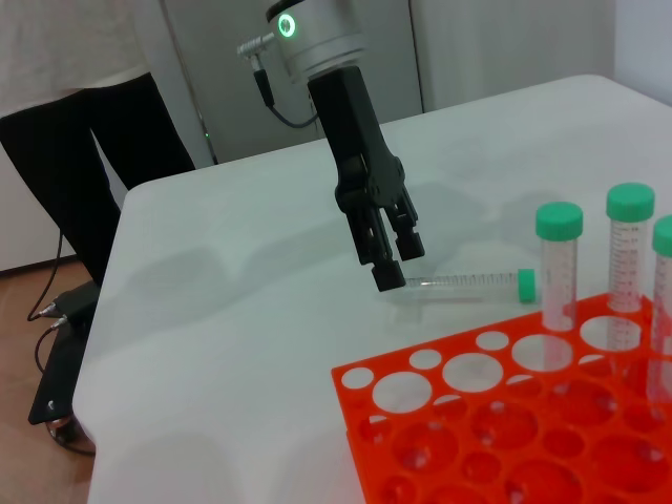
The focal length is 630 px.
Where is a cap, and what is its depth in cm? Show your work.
Pixel: (559, 219)
Edges: (537, 221), (583, 221)
Size in pixels = 583 − 537 = 46 px
Real size ≈ 1.9 cm
Distance from the camera = focal length × real size / size in pixels = 630 × 1.9 / 46 = 26.0 cm
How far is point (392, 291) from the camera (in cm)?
46.7
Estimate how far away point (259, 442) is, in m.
0.363
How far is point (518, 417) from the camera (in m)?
0.276
